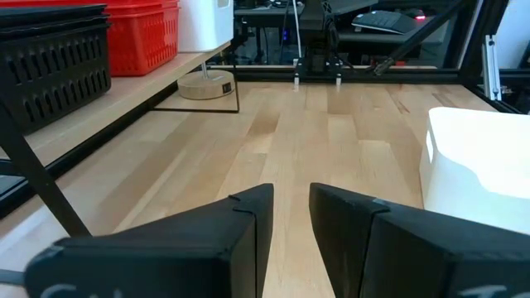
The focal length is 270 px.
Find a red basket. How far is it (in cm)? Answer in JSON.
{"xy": [142, 32], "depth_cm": 28.7}
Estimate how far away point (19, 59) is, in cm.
16.4
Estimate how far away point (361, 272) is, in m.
0.063
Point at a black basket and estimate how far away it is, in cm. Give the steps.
Pixel: (54, 64)
Edges: (49, 34), (64, 115)
Size in the image = √((64 − 49)² + (115 − 34)²) = 82 px
Real size ≈ 5.5 cm
Distance from the camera = focal length × real size / size in the image = 270 × 5.5 / 82 = 18.1 cm
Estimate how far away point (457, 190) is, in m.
0.275
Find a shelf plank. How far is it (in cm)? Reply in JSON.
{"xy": [54, 140], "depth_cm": 17.5}
